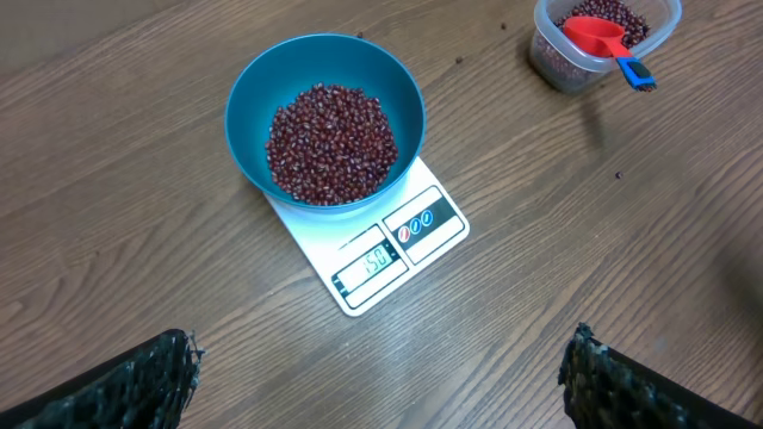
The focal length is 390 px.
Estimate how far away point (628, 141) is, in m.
0.455
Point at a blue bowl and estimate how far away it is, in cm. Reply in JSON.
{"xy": [329, 58], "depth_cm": 36.9}
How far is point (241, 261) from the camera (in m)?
0.383
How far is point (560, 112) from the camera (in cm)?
46.2
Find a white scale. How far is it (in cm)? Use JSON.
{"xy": [370, 246], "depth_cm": 37.6}
